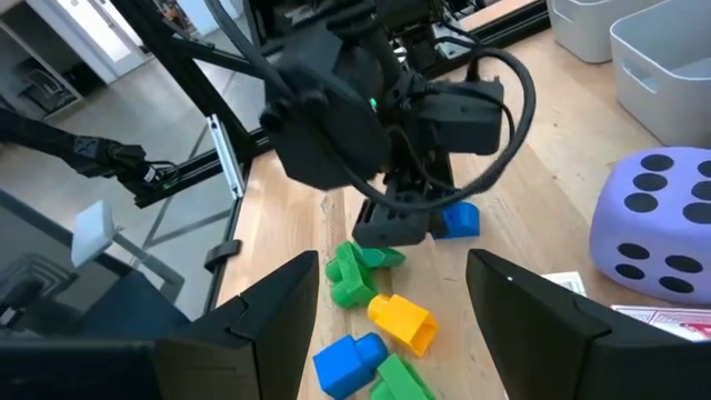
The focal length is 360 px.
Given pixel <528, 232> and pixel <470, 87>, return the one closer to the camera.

The nearer to the camera, of pixel <528, 232> and pixel <470, 87>, is pixel <470, 87>.

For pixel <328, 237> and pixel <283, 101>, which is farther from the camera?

Of pixel <328, 237> and pixel <283, 101>, the one with the larger depth is pixel <328, 237>.

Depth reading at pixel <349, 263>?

Measured from the camera, pixel <349, 263> is 0.356 metres away.

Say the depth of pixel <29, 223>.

The estimated depth of pixel <29, 223> from the camera is 0.934 metres.

